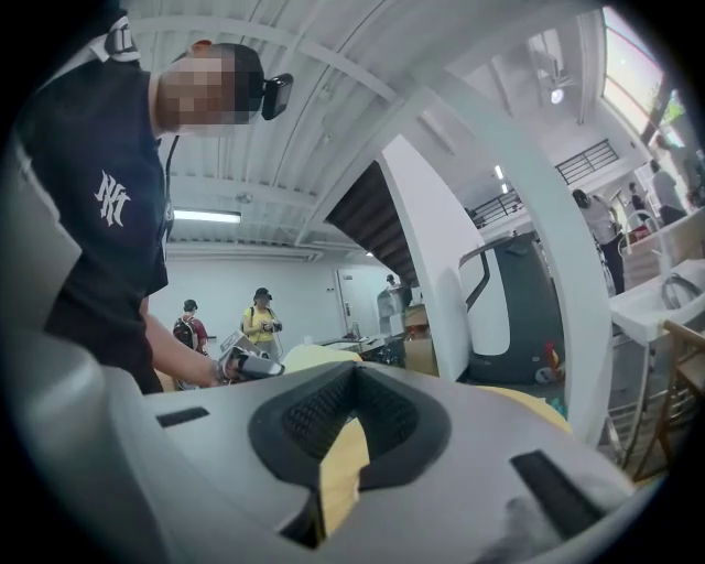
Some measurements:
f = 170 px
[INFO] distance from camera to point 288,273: 3.16 m
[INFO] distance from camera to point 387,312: 2.36 m
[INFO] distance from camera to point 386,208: 2.08 m
